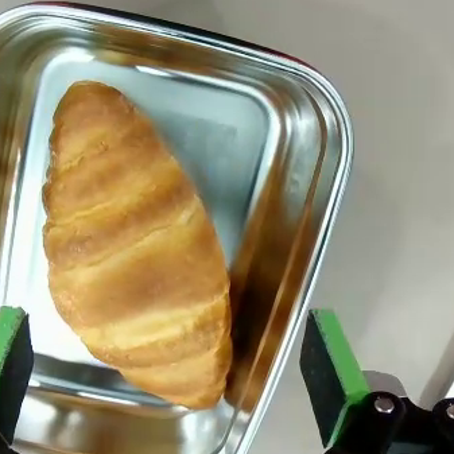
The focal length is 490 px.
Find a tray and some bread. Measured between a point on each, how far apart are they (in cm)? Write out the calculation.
Tray: at (256, 127), depth ≈ 19.6 cm
Bread: at (136, 263), depth ≈ 16.4 cm
Offset across the image ≈ 6.7 cm
Depth offset = 19.6 - 16.4 = 3.2 cm
Distance = sqrt(offset across the image^2 + depth offset^2) = sqrt(6.7^2 + 3.2^2) = 7.4 cm
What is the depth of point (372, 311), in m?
0.225
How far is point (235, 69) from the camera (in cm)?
17.6
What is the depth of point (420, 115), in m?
0.202
